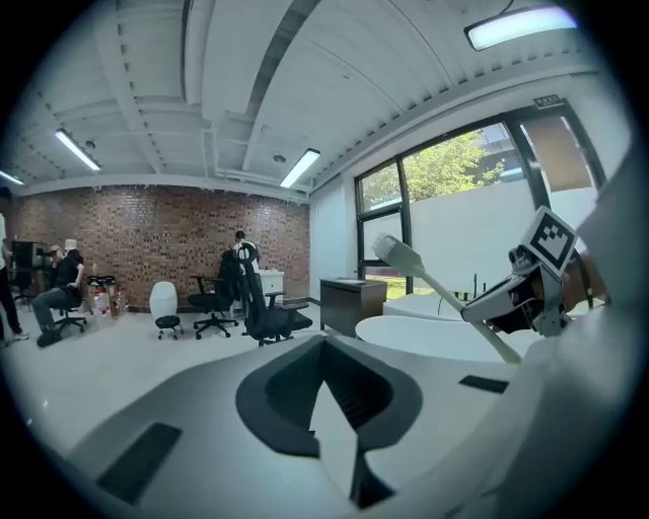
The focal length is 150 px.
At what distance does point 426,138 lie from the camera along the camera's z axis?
3226 millimetres

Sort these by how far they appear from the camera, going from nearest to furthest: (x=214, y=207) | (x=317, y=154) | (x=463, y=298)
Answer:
1. (x=463, y=298)
2. (x=317, y=154)
3. (x=214, y=207)

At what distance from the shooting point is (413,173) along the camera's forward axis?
3.927 m

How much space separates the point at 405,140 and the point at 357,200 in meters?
2.667

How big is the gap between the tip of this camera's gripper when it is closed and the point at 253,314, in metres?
2.534

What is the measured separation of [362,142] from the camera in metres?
4.340

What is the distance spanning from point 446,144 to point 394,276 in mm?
4016

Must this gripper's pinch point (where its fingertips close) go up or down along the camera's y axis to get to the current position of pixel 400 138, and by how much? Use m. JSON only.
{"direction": "up", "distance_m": 3.282}

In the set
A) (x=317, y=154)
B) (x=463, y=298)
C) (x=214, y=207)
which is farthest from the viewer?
(x=214, y=207)

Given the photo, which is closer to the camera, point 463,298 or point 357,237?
point 463,298

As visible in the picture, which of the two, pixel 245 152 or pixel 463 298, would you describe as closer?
pixel 463 298

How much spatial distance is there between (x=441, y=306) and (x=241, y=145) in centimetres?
693.7

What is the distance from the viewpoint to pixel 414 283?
150.88 inches

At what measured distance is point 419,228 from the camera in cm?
380.6

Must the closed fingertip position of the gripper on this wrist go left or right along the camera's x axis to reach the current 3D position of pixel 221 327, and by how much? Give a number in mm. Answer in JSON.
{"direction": "left", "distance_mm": 2760}

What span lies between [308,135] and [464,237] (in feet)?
16.863

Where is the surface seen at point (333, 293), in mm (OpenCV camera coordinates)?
(95, 916, 3590)

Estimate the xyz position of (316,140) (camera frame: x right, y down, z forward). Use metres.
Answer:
(-0.397, -3.715, 4.310)

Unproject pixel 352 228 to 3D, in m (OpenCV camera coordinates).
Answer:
(0.842, -0.960, 5.498)

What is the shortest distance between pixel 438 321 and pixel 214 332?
4906 mm

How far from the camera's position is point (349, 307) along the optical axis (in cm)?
311.6

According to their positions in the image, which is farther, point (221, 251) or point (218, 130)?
point (221, 251)

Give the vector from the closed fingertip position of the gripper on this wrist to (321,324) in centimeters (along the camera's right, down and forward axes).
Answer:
(-20.3, 185.9, 387.6)

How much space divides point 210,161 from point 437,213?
7.551 meters

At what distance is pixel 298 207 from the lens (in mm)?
7385

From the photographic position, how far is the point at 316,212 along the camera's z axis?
7.163 metres

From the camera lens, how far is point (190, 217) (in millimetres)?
4555
